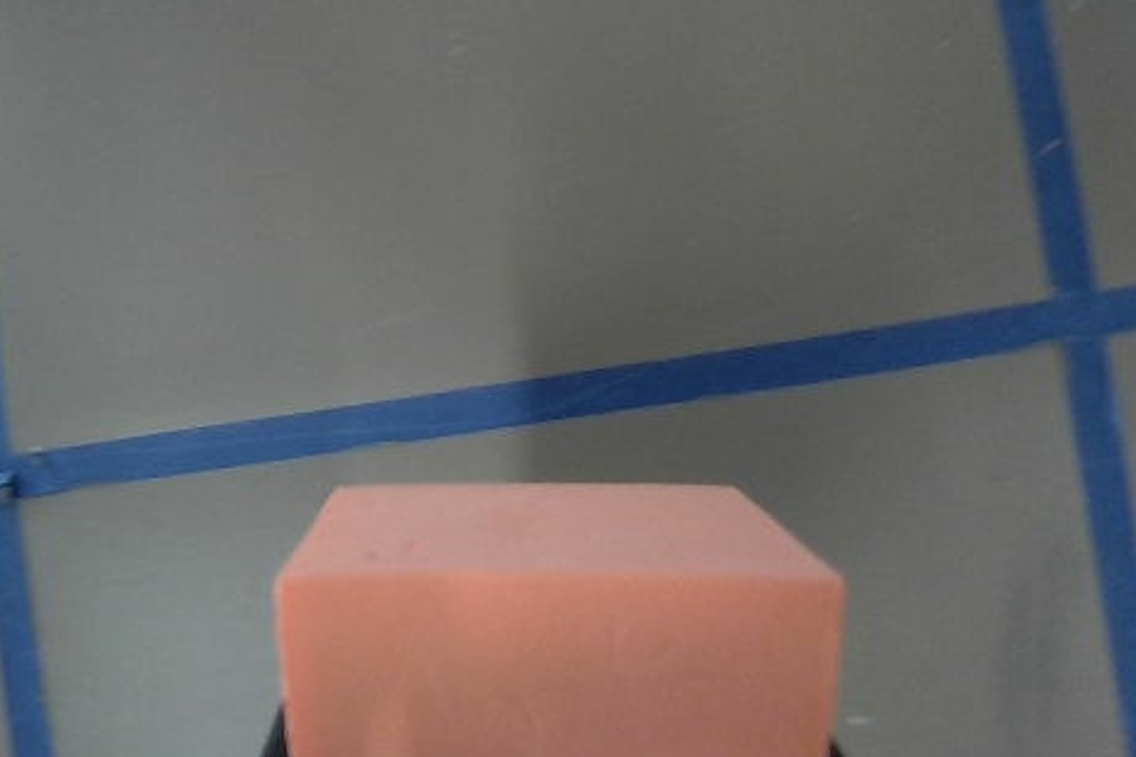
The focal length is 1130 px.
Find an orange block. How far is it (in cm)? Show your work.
Position in the image: (559, 687)
Edge pixels: (287, 704), (833, 704)
Span in pixels = 833 - 287 = 546 px
True span: about 6.1 cm
Distance from the camera = focal length * true span / span in pixels = 1130 * 6.1 / 546 = 12.6 cm
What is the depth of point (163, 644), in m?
0.257
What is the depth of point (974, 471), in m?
0.244
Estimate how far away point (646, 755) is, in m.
0.124
